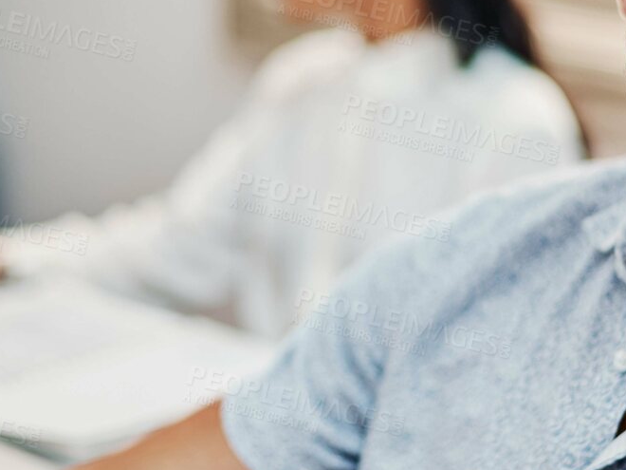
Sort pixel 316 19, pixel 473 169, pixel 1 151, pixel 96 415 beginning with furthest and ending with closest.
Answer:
pixel 1 151, pixel 316 19, pixel 473 169, pixel 96 415

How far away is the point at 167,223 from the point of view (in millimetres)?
2132

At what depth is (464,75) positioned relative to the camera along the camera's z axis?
203 centimetres

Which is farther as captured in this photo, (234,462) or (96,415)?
(96,415)

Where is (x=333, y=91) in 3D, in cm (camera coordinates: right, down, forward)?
(3, -21, 212)

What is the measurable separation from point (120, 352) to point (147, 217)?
0.52m

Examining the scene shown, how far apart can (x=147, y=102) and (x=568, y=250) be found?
6.89 ft

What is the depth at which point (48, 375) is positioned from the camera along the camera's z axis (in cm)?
159

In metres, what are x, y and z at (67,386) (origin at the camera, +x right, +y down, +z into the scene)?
(-0.26, 0.16, 1.56)

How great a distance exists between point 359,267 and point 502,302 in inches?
5.7

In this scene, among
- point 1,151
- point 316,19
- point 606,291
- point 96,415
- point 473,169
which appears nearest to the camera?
point 606,291

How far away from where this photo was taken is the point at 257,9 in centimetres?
295

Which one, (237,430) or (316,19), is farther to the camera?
(316,19)

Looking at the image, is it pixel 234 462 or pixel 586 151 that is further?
pixel 586 151

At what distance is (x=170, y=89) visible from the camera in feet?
10.3

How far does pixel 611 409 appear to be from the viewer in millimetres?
1057

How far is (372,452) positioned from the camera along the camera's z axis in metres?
1.18

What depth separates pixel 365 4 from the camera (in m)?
2.12

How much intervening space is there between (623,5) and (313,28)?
5.45 feet

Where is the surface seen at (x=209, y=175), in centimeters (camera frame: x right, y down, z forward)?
(-16, -9, 219)

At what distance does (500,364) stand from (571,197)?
0.55ft

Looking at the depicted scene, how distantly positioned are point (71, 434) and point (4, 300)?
0.45m

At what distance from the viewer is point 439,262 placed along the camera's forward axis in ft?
4.05
